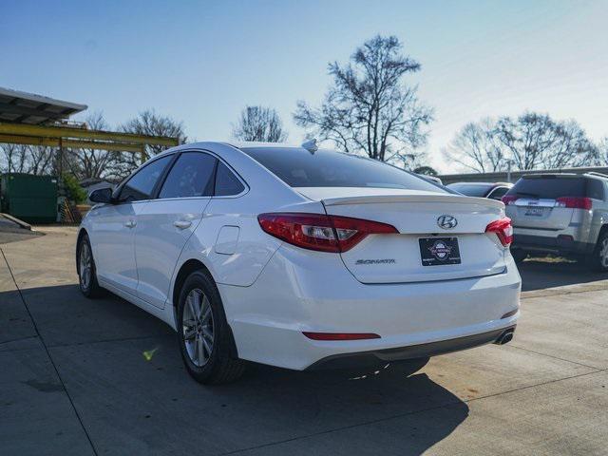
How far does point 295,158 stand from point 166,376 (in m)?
1.72

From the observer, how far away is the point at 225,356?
3.27 m

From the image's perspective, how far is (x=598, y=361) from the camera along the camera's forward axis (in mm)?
4320

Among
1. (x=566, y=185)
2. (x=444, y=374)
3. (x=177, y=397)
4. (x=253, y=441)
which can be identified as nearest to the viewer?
(x=253, y=441)

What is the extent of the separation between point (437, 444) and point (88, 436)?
1764 mm

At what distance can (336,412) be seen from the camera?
316 centimetres

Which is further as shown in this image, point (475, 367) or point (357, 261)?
point (475, 367)

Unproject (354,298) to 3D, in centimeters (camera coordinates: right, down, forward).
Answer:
(26, 36, 274)

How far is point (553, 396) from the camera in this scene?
11.5 ft

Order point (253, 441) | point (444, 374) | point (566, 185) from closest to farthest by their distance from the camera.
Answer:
point (253, 441) < point (444, 374) < point (566, 185)

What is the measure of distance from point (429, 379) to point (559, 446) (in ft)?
3.47

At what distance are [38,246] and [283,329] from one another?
9.41 metres

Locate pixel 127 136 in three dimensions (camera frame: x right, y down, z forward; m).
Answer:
(-6.97, -3.63, 21.62)

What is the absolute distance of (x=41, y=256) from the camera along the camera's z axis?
29.9 feet

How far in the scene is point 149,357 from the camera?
4004 mm

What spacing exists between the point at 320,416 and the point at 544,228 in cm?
711

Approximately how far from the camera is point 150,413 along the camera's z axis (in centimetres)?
304

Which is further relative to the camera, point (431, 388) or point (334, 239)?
point (431, 388)

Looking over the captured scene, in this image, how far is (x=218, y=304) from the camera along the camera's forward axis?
325 cm

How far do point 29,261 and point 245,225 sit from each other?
6.56 metres

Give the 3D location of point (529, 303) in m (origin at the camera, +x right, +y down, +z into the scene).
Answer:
(2.69, 0.90, 6.51)

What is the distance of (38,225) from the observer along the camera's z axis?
19.0 metres
